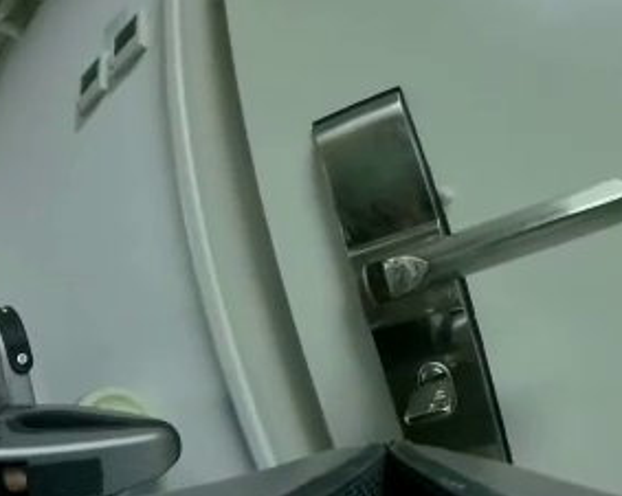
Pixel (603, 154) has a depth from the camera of 6 in.
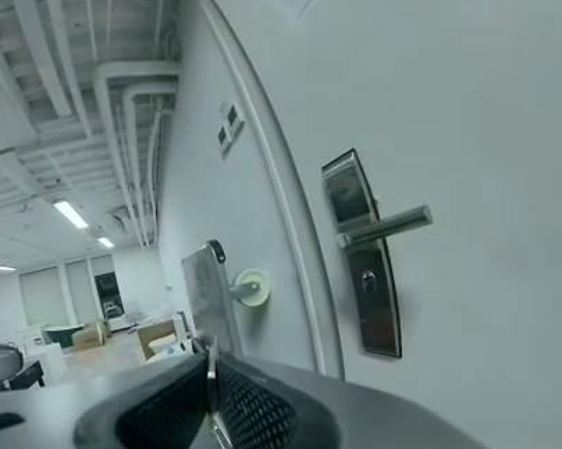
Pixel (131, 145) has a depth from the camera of 57 in.
